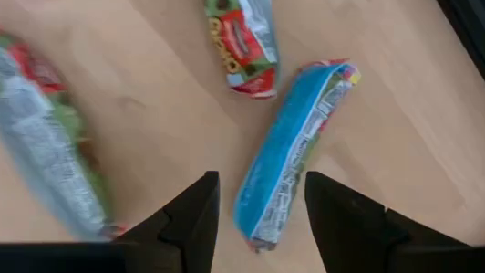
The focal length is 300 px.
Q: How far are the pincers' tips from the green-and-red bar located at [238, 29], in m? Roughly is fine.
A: 0.08 meters
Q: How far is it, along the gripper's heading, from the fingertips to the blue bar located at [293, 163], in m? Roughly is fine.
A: 0.05 meters
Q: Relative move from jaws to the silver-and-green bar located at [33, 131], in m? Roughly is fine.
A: 0.11 meters left, then 0.00 meters up, then 0.04 meters forward
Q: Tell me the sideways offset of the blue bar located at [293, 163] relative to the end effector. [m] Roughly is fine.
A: 0.02 meters right
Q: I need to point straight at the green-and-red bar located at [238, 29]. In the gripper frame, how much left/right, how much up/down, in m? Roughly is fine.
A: 0.01 meters left, then 0.05 meters up
